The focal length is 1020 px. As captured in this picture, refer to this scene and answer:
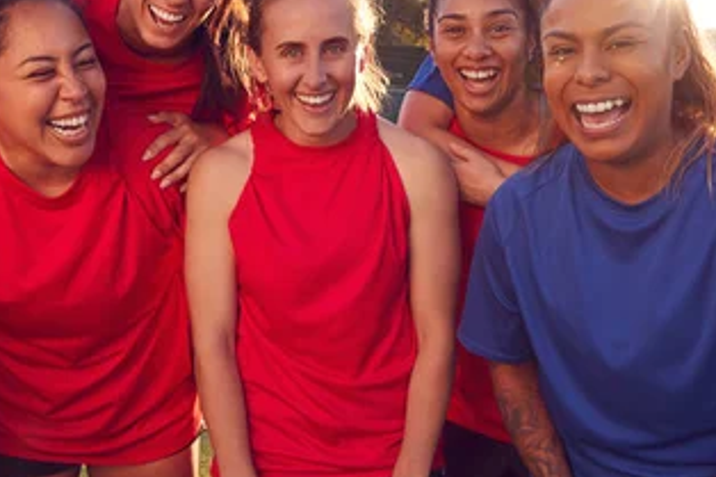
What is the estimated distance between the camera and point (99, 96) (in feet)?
9.11

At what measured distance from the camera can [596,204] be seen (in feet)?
7.59

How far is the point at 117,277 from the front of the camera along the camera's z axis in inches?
112

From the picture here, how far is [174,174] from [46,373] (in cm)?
68

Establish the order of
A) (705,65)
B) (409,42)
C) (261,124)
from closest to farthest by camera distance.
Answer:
(705,65), (261,124), (409,42)

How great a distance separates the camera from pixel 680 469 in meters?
2.31

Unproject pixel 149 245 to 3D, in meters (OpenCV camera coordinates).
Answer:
(-0.59, 0.02, 2.89)

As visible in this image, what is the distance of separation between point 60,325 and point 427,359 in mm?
1024

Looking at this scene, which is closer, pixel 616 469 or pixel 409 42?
pixel 616 469

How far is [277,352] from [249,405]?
165mm

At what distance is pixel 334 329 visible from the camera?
8.65 feet

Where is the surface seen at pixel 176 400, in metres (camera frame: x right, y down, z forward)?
(-0.54, 0.48, 3.07)

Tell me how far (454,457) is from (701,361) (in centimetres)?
114

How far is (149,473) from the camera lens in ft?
10.0

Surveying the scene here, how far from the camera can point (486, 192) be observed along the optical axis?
289 cm

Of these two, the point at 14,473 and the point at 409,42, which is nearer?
the point at 14,473

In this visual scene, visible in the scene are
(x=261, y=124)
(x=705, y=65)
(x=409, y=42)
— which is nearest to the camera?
(x=705, y=65)

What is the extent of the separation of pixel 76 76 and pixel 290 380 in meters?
0.99

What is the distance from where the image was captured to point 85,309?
2822mm

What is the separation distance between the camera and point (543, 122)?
9.91ft

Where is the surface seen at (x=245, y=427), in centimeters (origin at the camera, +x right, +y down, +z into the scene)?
(-30, 50, 271)

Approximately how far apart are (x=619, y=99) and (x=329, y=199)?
81cm

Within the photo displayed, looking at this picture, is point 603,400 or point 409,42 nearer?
point 603,400
